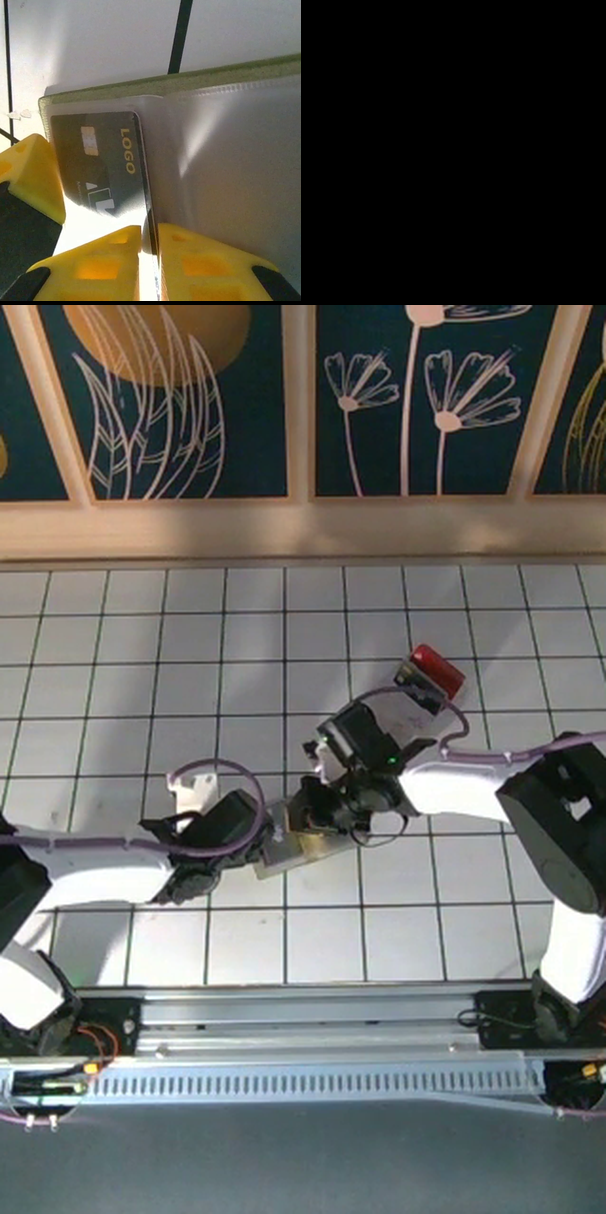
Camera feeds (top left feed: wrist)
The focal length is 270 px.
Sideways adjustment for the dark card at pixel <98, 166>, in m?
Left by 0.020 metres.
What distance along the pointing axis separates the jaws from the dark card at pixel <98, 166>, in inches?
About 1.0 inches.
